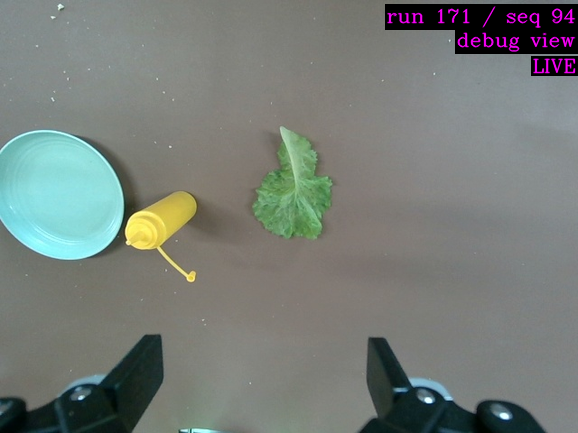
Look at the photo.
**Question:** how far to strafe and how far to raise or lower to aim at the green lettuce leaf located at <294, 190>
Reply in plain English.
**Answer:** Shift 1.9 centimetres to the right and 6.0 centimetres up.

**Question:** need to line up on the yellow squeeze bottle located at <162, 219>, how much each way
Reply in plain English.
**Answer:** Just 14.0 centimetres to the left and 2.8 centimetres up.

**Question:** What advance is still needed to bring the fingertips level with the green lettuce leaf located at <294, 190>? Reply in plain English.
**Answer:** The green lettuce leaf located at <294, 190>: 35.9 centimetres.

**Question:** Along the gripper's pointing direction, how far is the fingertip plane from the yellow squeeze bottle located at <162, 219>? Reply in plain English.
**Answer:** 25.9 centimetres in the pointing direction.

